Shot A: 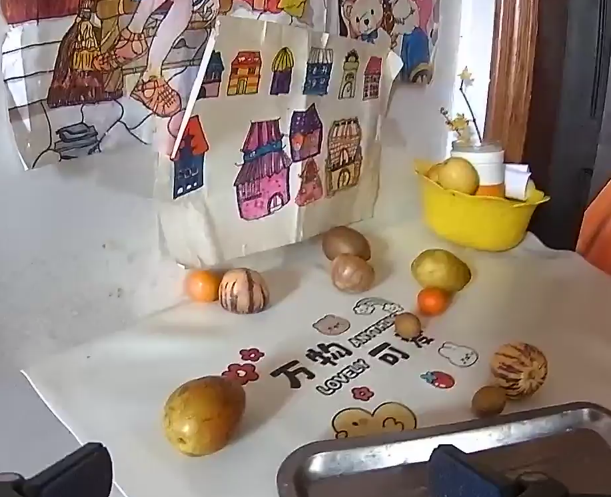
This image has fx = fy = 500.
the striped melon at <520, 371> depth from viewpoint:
39 centimetres
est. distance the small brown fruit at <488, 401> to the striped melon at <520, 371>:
4 centimetres
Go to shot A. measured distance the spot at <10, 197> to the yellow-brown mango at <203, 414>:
24 centimetres
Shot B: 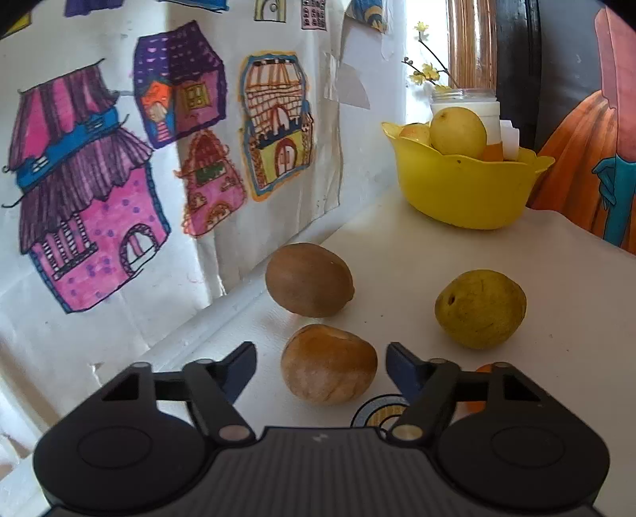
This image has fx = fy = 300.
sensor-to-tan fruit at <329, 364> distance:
14 centimetres
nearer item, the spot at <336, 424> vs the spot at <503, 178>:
The spot at <336, 424>
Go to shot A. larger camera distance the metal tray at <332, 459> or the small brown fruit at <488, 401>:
The small brown fruit
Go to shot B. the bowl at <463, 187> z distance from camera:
26 centimetres
